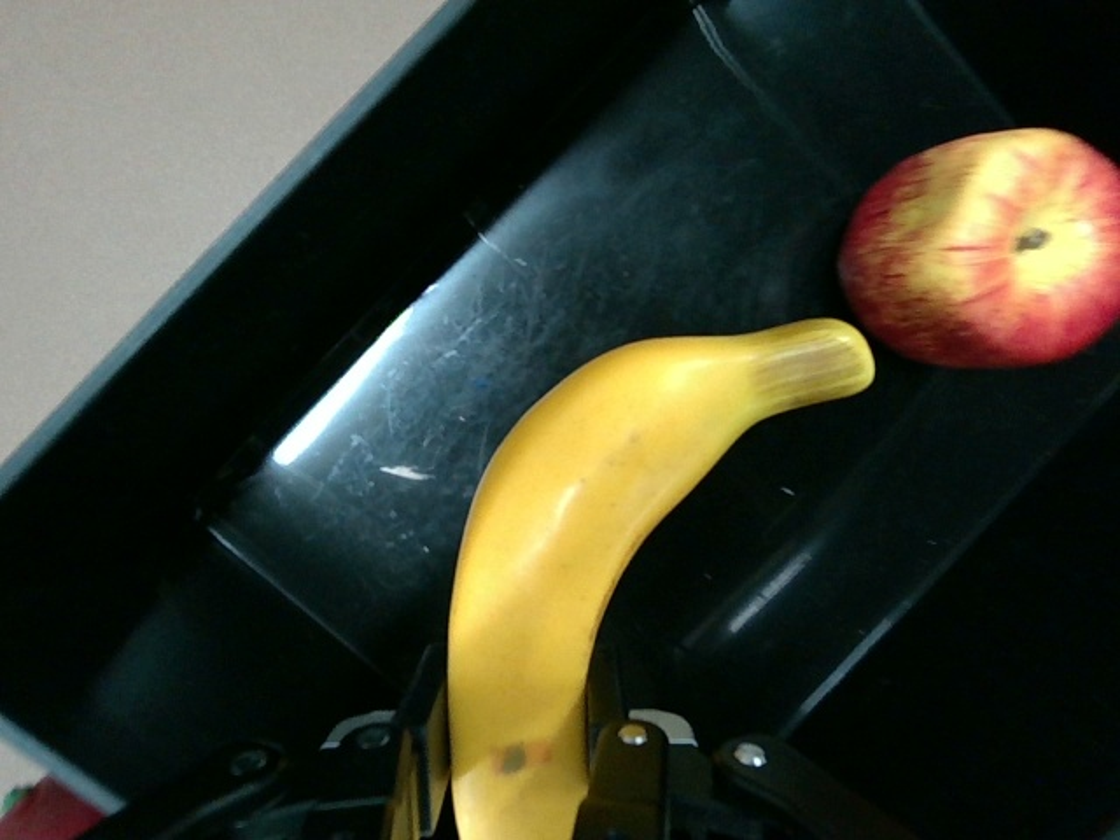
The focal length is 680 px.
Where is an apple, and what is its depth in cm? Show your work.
Position in the image: (984, 244)
Edge pixels: (979, 135), (979, 368)
Apparent span = 368 - 135 = 233 px
Real span ≈ 6.5 cm
Distance = focal length · real span / apparent span = 680 · 6.5 / 233 = 19.0 cm
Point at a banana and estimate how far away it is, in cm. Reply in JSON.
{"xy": [578, 508], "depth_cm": 13.2}
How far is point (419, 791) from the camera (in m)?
0.122
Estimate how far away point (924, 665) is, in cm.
23.5
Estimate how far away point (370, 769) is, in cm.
10.8
